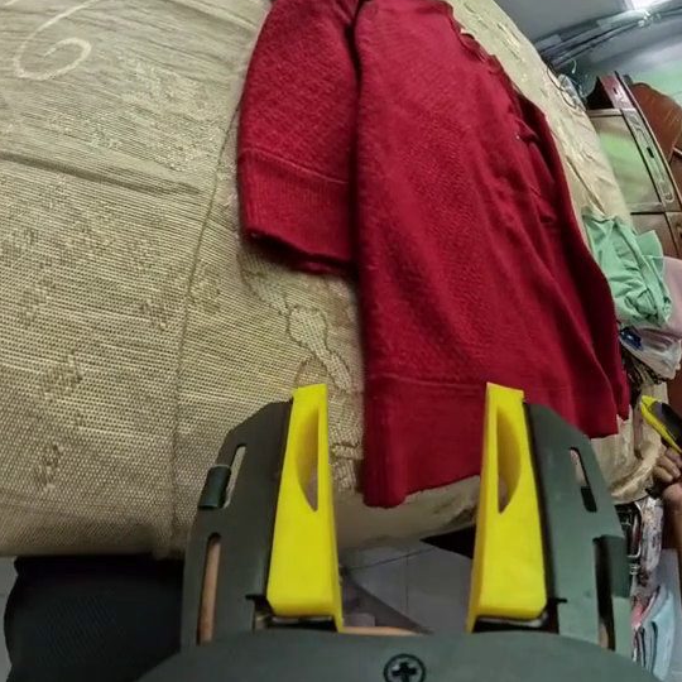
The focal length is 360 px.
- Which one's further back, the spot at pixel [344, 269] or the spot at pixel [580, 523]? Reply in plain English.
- It would be the spot at pixel [344, 269].
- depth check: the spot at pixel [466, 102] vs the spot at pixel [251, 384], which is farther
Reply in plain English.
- Looks like the spot at pixel [466, 102].
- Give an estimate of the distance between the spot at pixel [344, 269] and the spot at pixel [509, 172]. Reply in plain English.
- Just about 0.385 meters.
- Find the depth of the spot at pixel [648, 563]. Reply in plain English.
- I'd say 0.674 meters.
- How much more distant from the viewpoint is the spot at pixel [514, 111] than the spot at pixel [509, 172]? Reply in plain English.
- Roughly 0.126 meters farther from the camera.
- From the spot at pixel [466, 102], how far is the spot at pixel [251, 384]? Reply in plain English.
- I'd say 0.501 meters.
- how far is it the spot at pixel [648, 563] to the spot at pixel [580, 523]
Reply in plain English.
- Around 1.241 meters, point to point.
